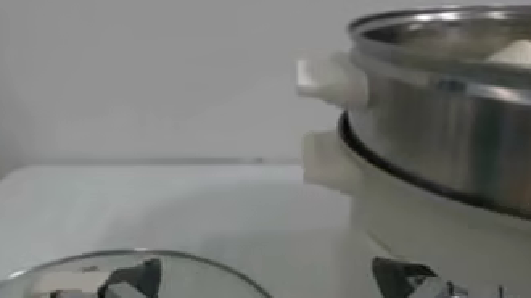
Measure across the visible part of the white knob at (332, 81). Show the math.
True size ≈ 4.5 cm
Endpoints: (296, 81), (367, 81)
Apparent size = 367 − 296 = 71 px
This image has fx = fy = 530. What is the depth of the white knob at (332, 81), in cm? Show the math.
Distance = focal length × true size / apparent size = 530 × 4.5 / 71 = 33.6 cm
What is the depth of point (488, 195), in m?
0.265
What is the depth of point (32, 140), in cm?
72.1
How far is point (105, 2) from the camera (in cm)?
65.3
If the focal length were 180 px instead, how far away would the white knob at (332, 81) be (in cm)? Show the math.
Distance = focal length × true size / apparent size = 180 × 4.5 / 71 = 11.4 cm
